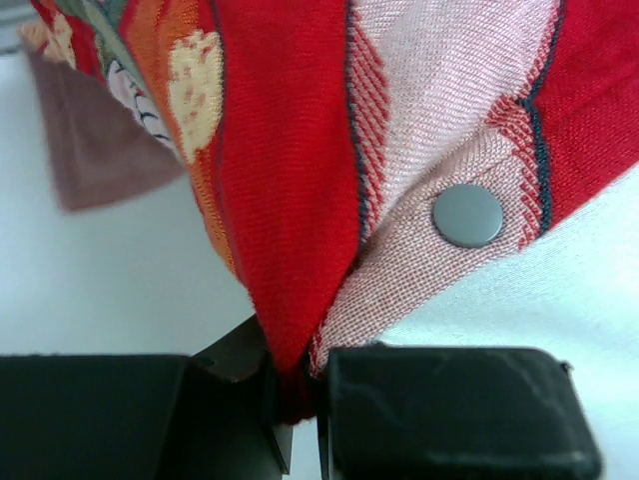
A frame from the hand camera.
distance from the surface at (561, 376) to the surface at (135, 422) is roughly 36 millimeters
Seen from the camera, of the surface at (181, 463) and the surface at (65, 208) the further one is the surface at (65, 208).
Measured from the camera, the surface at (169, 272) is 443 millimeters away.
